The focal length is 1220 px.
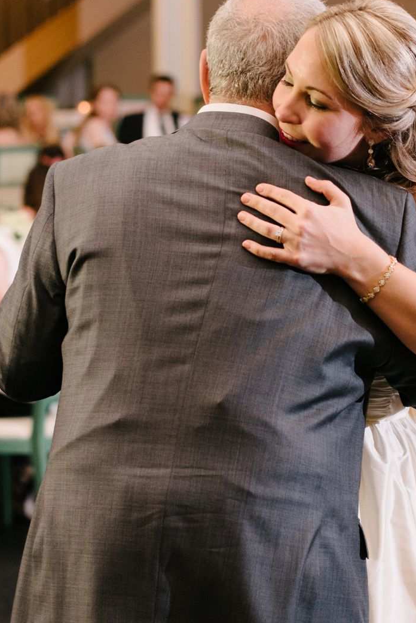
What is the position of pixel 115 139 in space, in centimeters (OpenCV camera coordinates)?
(-60, -112, 798)

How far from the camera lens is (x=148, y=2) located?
13045 millimetres

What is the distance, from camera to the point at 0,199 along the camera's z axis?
851 cm

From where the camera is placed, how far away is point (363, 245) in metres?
1.25

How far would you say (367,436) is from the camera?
1532 millimetres

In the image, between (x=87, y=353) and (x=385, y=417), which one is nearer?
(x=87, y=353)

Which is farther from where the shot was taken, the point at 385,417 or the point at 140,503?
the point at 385,417

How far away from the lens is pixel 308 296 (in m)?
1.26

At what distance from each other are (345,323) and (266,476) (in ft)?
0.60

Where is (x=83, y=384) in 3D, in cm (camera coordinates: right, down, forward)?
(-13, 8, 129)

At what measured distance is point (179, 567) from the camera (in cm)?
124

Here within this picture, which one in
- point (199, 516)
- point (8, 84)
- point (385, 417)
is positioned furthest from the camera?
point (8, 84)

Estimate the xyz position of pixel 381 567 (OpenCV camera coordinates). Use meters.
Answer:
(0.21, 0.31, 1.50)

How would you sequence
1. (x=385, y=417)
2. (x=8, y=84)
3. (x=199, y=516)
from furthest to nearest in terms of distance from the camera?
(x=8, y=84) > (x=385, y=417) > (x=199, y=516)

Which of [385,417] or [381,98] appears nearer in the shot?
[381,98]

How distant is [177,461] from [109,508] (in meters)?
0.09

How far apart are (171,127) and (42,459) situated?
5.04 metres

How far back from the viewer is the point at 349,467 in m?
1.29

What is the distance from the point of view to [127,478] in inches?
49.0

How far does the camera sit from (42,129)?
9350 mm

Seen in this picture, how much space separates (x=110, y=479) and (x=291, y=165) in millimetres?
377

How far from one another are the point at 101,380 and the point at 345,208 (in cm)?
31

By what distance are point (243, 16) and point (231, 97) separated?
0.09 metres
